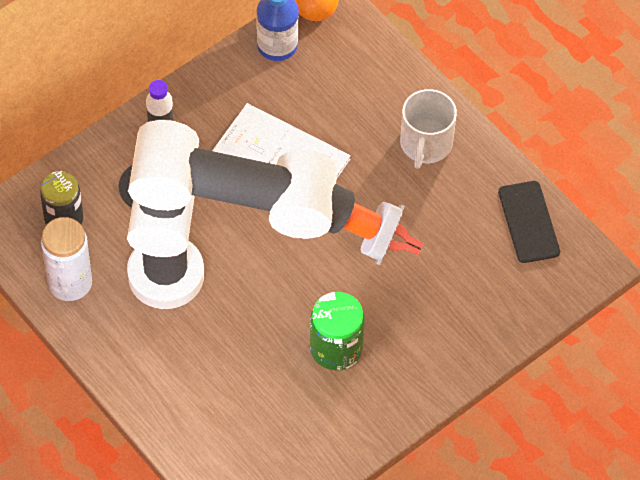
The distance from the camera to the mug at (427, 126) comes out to 4.07 meters.
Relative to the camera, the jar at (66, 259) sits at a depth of 3.78 meters.
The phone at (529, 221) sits 3.98 meters from the camera.
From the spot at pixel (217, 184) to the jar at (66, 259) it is 0.31 meters.
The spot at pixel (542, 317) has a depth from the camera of 3.90 meters.
